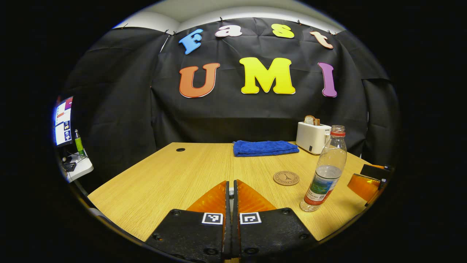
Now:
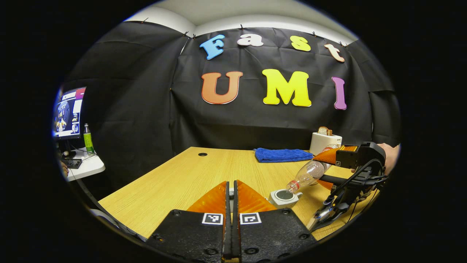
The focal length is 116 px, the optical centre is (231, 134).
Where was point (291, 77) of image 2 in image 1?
[271, 64]
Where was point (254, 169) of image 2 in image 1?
[227, 164]
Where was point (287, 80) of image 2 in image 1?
[267, 67]
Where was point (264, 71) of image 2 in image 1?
[241, 60]
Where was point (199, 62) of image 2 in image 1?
[178, 58]
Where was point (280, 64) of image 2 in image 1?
[259, 52]
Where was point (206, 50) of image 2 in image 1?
[184, 45]
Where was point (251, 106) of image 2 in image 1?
[229, 96]
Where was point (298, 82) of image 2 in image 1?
[279, 68]
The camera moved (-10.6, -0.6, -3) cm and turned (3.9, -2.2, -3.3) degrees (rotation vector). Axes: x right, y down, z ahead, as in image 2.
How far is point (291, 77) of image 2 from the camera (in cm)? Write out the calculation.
Match in image 1: (271, 64)
Lens distortion: too large to triangulate
Depth: about 64.9 cm
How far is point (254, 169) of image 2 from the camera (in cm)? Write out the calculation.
Match in image 1: (227, 164)
Lens distortion: too large to triangulate
Depth: about 47.9 cm
